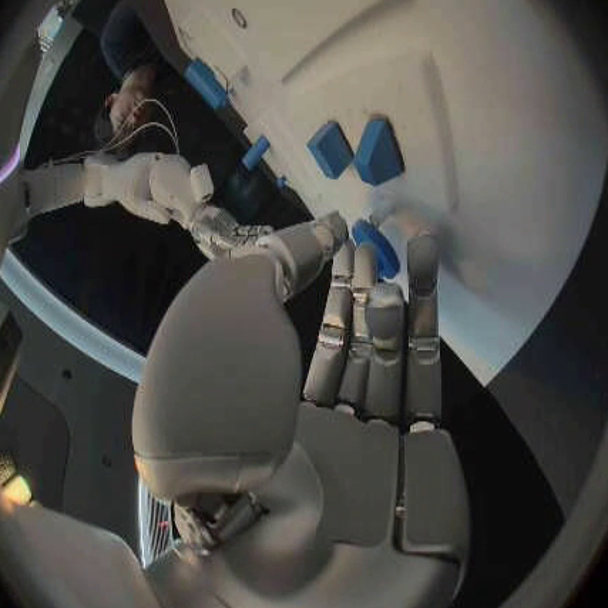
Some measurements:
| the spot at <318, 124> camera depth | 10 cm |
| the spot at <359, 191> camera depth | 14 cm |
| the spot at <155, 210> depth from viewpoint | 29 cm |
